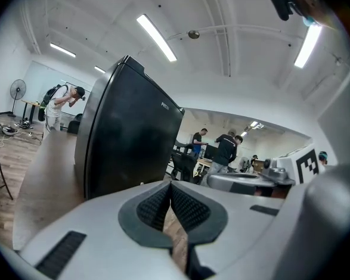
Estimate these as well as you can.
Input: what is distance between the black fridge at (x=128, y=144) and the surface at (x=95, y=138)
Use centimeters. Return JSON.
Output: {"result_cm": 9.9}
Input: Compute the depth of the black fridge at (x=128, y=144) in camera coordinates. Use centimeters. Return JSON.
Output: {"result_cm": 26.0}
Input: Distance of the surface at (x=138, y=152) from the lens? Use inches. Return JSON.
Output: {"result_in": 12.0}
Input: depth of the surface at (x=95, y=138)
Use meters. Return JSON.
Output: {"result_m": 0.177}
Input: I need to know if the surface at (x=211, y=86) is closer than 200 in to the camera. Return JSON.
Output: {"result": true}
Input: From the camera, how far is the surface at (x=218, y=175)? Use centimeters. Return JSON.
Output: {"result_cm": 13.1}
